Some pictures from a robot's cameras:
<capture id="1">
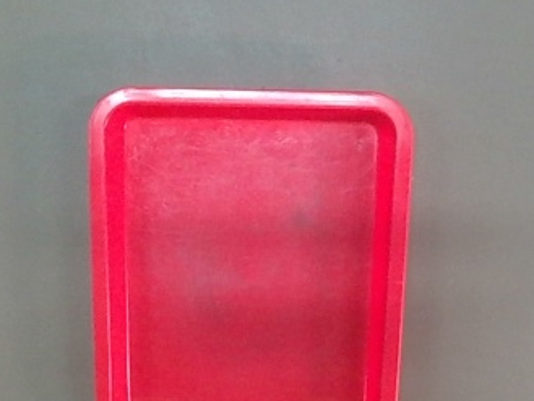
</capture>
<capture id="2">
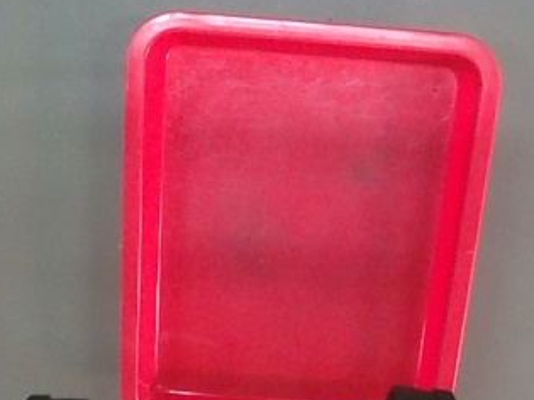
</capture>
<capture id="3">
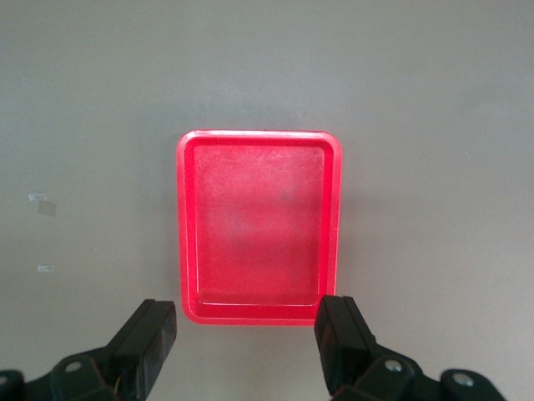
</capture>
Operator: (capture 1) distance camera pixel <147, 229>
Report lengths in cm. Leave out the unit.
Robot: 55.3
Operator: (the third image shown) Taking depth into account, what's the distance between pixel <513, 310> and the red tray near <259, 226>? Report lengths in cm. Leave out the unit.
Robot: 49.2
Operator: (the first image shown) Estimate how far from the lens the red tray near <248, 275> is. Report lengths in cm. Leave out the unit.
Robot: 55.7
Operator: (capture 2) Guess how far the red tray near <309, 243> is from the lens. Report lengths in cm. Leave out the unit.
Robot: 52.0
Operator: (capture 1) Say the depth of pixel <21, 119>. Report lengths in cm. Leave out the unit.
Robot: 54.5
